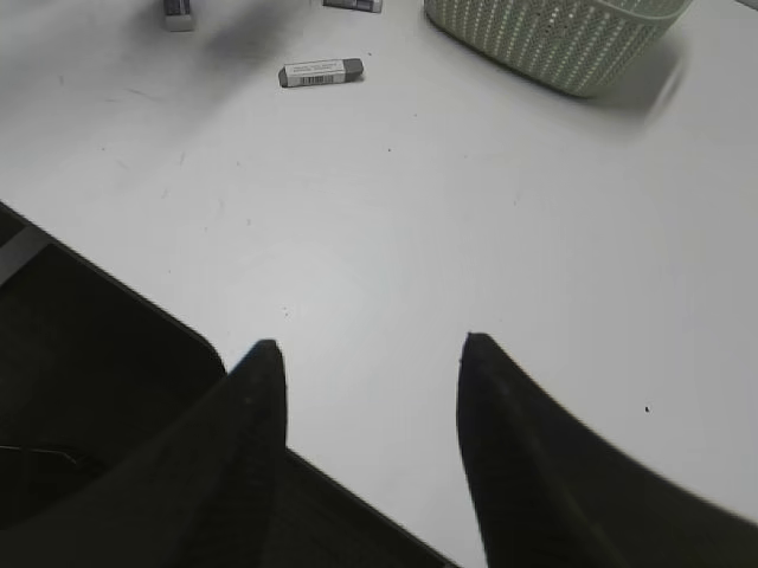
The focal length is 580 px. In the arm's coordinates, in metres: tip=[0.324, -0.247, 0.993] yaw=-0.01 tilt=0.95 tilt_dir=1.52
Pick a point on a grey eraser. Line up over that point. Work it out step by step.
Grey eraser: at (321, 73)
Spot straight below the gripper: (345, 515)
Error right in the image ≈ -0.022 m
Error up in the image ≈ 0.306 m
Image right, in the arm's axes = (cos(yaw), sin(yaw)) = (cos(-0.01), sin(-0.01)) = (1.000, -0.010)
Image up, in the arm's axes = (-sin(yaw), cos(yaw)) = (0.010, 1.000)
Move = error right × image right + error up × image up = -0.022 × (1.000, -0.010) + 0.306 × (0.010, 1.000) = (-0.019, 0.306) m
Target = tip + move = (0.324, -0.247) + (-0.019, 0.306) = (0.305, 0.059) m
Distance to move = √((-0.019)² + 0.306²) = 0.307 m
Lined up already (within 0.02 m)? 0.307 ≥ 0.02, so no
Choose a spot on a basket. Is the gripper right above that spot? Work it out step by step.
Basket: at (557, 36)
Spot straight below the gripper: (345, 515)
Error right in the image ≈ 0.147 m
Error up in the image ≈ 0.313 m
Image right, in the arm's axes = (cos(yaw), sin(yaw)) = (cos(-0.01), sin(-0.01)) = (1.000, -0.010)
Image up, in the arm's axes = (-sin(yaw), cos(yaw)) = (0.010, 1.000)
Move = error right × image right + error up × image up = 0.147 × (1.000, -0.010) + 0.313 × (0.010, 1.000) = (0.150, 0.312) m
Target = tip + move = (0.324, -0.247) + (0.150, 0.312) = (0.474, 0.065) m
Distance to move = √(0.150² + 0.312²) = 0.346 m
Lined up (within 0.02 m)? 0.346 ≥ 0.02, so no
